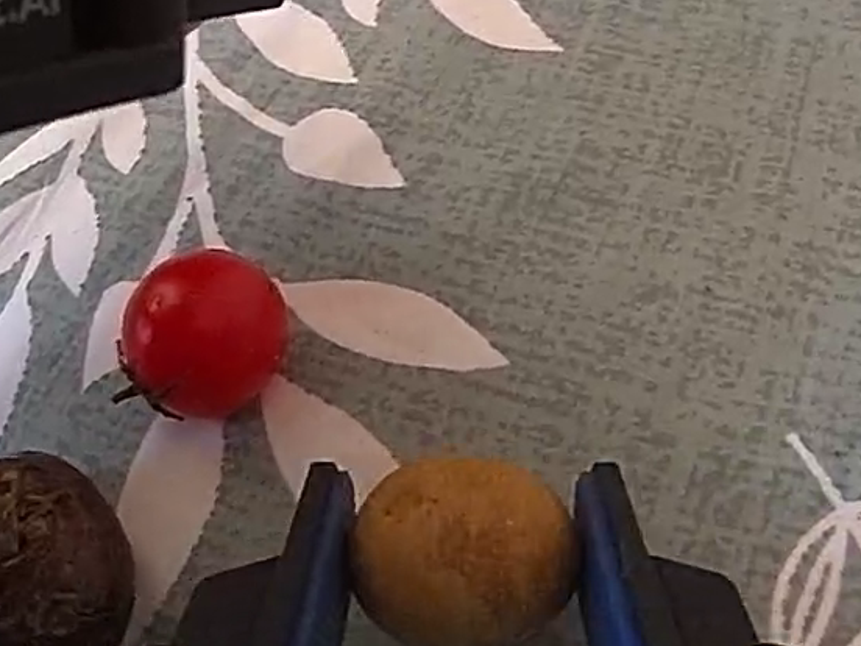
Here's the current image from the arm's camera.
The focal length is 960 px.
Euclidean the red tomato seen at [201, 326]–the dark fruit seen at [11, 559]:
2 inches
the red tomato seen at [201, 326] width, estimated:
1 inch
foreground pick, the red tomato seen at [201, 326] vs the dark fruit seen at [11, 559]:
the dark fruit
